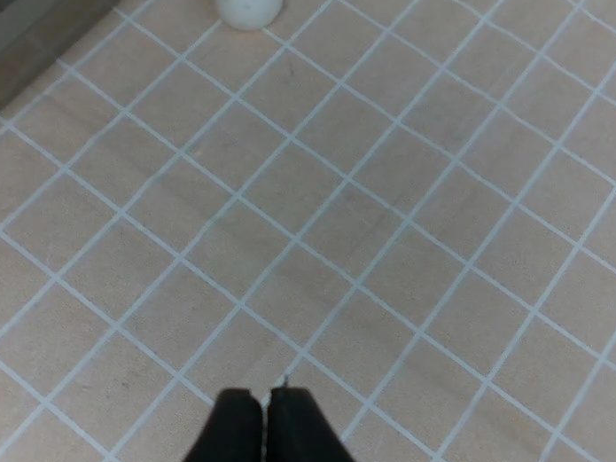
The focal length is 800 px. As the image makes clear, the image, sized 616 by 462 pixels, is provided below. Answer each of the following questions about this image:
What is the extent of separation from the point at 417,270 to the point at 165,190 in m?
0.138

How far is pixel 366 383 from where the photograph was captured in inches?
15.27

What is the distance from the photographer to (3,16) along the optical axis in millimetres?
339

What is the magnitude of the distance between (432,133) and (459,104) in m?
0.029

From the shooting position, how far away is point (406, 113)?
1.537 feet

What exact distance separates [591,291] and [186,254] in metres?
0.214

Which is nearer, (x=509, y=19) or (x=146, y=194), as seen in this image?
(x=146, y=194)

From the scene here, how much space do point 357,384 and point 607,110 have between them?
9.31 inches

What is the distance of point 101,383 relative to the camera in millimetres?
364

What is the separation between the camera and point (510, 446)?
387 mm

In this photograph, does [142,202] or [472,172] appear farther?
[472,172]

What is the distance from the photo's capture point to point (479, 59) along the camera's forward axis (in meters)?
0.497

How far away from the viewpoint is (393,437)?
1.242ft

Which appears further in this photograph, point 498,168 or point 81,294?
point 498,168

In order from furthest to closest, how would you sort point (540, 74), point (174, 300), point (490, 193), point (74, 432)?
point (540, 74), point (490, 193), point (174, 300), point (74, 432)

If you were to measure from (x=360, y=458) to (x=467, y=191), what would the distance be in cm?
16.2

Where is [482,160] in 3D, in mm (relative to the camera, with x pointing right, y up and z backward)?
(98, 39, -462)

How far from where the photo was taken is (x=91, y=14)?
42.8 centimetres

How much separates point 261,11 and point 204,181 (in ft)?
0.335

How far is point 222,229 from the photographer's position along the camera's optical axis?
1.352 feet

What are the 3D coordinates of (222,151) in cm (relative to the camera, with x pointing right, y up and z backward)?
(-4.6, 4.4, -43.5)

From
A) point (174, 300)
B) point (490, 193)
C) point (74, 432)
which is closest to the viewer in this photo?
point (74, 432)

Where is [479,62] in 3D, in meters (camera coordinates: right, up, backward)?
(0.103, 0.102, -0.496)
